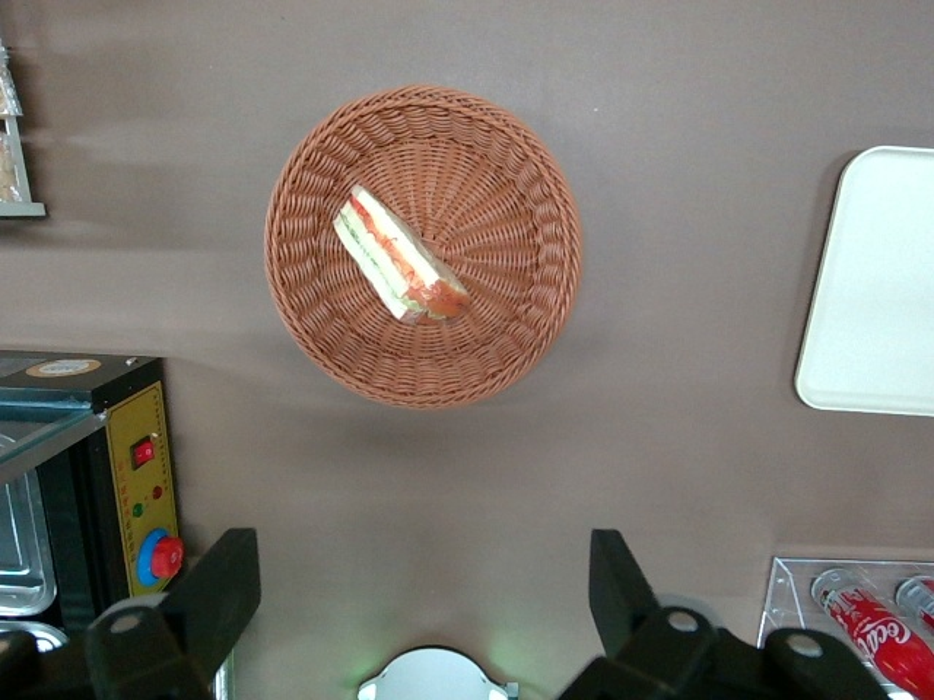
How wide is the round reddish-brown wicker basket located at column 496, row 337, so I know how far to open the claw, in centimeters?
around 28.7 centimeters
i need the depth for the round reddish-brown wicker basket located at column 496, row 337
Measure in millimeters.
around 576 millimeters
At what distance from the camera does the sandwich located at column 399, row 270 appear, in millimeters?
around 467 millimeters
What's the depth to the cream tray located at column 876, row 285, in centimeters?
around 56.9 centimeters
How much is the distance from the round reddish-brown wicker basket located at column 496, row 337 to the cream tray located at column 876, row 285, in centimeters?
around 38.8 centimeters
